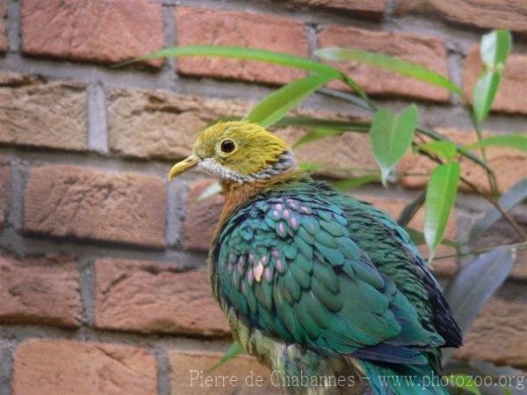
length of the green leaf at column 240, row 54	10.5 cm
the green leaf at column 240, row 54 camera range	78.2 cm
